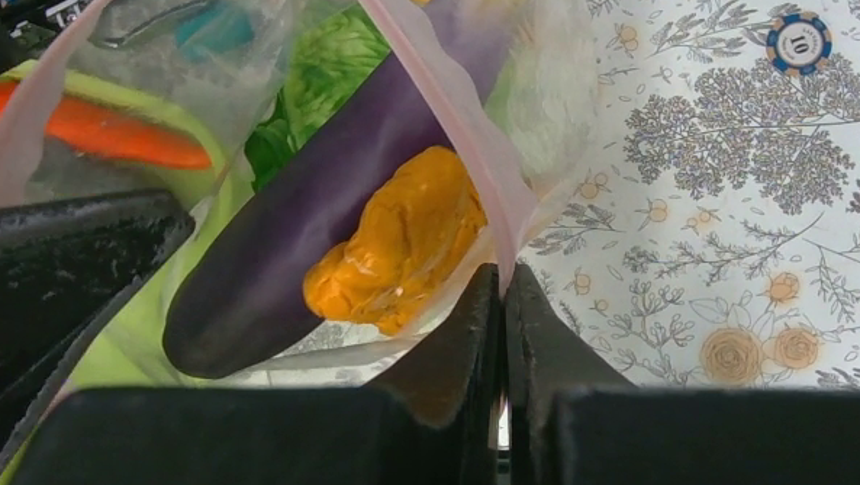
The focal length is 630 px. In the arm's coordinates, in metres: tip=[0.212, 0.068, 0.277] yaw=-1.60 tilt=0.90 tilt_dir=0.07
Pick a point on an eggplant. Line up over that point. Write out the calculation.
Eggplant: at (238, 317)
Where the gripper would land: (564, 236)
Gap right in the picture ≈ -0.096 m
Gap up in the picture ≈ -0.019 m
Picture right, in the arm's axes = (cos(yaw), sin(yaw)) = (cos(-1.60), sin(-1.60)) = (-0.029, -1.000)
Picture up, in the arm's axes = (-sin(yaw), cos(yaw)) = (1.000, -0.029)
Move = gap right · picture right + gap up · picture up = -0.096 · (-0.029, -1.000) + (-0.019) · (1.000, -0.029) = (-0.016, 0.097) m
Target = tip + move = (0.212, 0.068) + (-0.016, 0.097) = (0.196, 0.165) m
Length of the move = √((-0.016)² + 0.097²) = 0.098 m
Lined up to begin with (within 0.02 m)? 0.098 ≥ 0.02, so no
